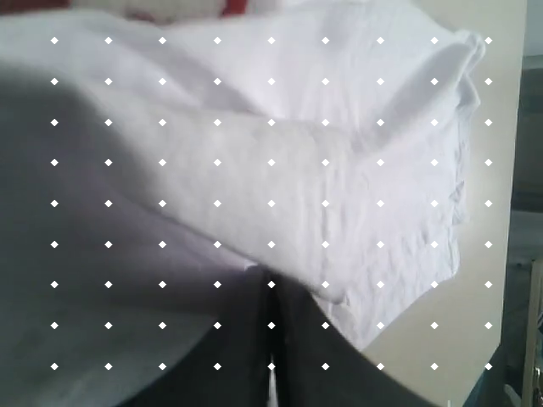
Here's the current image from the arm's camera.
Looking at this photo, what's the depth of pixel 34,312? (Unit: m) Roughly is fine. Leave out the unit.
0.12
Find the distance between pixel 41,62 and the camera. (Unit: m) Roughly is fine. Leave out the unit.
0.11
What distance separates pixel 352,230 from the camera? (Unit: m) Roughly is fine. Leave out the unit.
0.26
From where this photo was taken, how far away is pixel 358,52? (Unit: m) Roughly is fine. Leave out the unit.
0.25
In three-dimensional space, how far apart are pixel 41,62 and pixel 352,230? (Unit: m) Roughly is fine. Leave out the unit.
0.20
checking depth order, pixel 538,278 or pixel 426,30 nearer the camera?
pixel 426,30
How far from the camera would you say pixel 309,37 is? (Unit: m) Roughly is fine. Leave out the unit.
0.21
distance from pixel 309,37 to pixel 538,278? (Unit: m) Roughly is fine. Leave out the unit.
1.71
